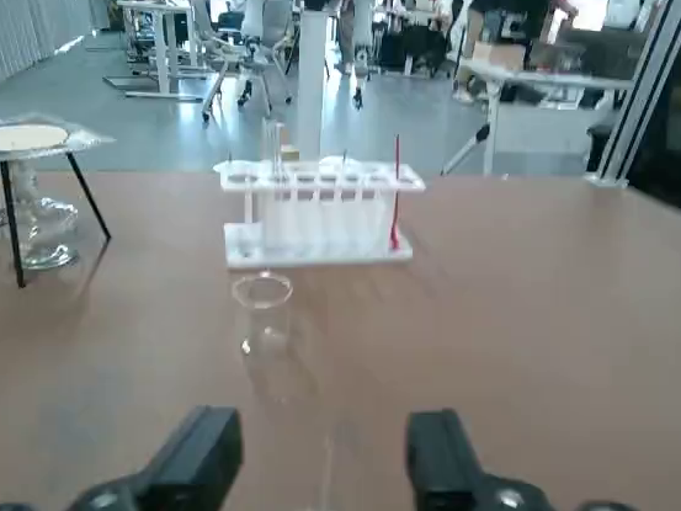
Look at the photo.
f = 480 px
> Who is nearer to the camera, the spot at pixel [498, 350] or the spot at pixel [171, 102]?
spot at pixel [498, 350]
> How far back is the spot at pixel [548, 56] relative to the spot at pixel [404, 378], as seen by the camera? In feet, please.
6.6
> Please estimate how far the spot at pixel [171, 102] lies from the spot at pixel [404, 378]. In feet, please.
14.3
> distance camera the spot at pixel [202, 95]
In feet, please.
14.9
